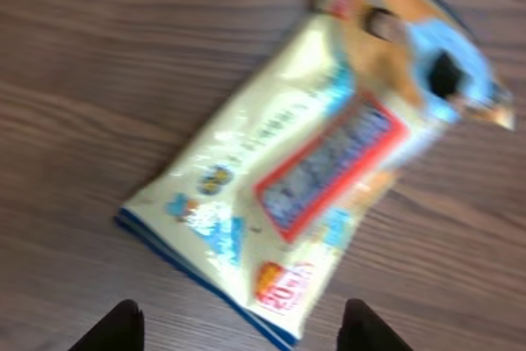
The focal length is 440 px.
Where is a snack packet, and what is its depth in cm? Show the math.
Location: (250, 212)
Endpoints: (212, 290), (437, 3)
Apparent span = √((437 - 212)² + (290 - 3)²) = 365 px
Actual span ≈ 19.2 cm
Distance = focal length · actual span / apparent span = 440 · 19.2 / 365 = 23.1 cm
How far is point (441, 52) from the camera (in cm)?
19.7
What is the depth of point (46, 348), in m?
0.299
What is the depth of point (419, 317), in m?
0.292
